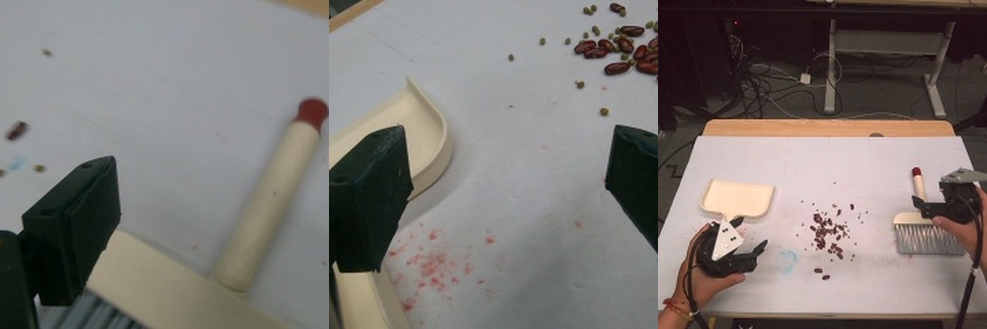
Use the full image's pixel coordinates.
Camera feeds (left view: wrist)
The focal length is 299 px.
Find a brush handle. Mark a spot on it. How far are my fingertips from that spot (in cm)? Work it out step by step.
Where the fingertips would meet: at (228, 181), depth: about 11.2 cm
Brush handle: at (272, 199), depth: about 19.4 cm
Ahead = object depth - fingertip depth = 19.4 - 11.2 = 8.2 cm
Right of the fingertips: about 3.5 cm
Down from the fingertips: about 1.6 cm
Straight-line distance = sqrt(ahead^2 + right^2 + down^2) = sqrt(8.2^2 + 3.5^2 + 1.6^2) = 9.1 cm
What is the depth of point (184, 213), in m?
0.191
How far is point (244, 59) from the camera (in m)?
0.280
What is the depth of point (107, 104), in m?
0.238
